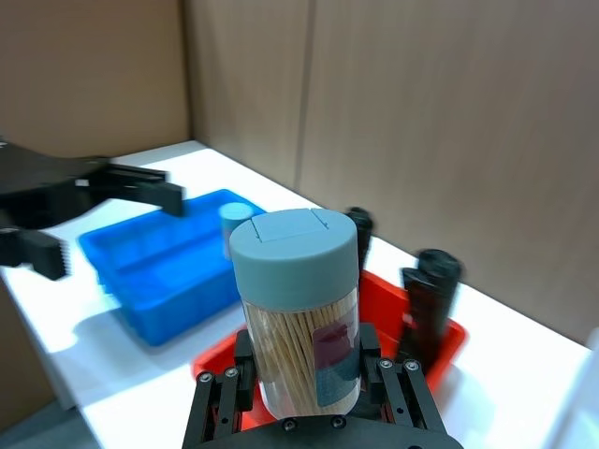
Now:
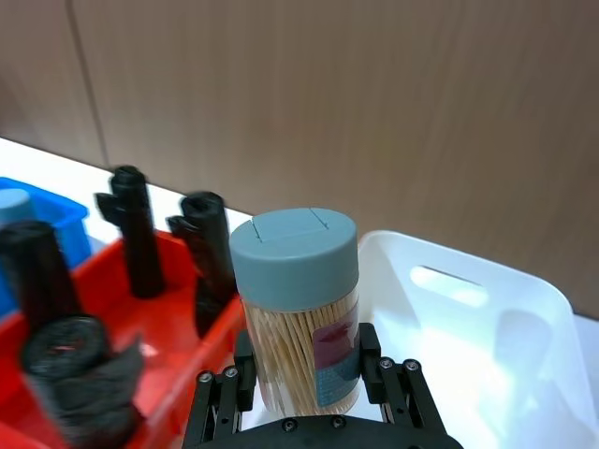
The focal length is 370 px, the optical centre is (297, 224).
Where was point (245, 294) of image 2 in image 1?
on the gripper
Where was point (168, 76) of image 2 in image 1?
[383, 123]
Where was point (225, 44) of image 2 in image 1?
[453, 102]
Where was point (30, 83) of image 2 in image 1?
[252, 111]
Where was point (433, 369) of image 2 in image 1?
out of view
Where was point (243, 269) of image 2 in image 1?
on the gripper
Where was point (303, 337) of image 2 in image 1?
moved
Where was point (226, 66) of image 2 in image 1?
[449, 123]
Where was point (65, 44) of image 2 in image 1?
[295, 84]
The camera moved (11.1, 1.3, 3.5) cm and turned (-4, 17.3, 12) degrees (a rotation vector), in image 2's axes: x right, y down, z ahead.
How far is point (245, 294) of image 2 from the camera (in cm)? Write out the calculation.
Match in image 1: it moves with the camera, so can't triangulate
Estimated depth ≈ 12.7 cm
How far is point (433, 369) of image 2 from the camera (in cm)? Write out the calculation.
Match in image 1: out of view, so can't triangulate
Estimated depth ≈ 39.6 cm
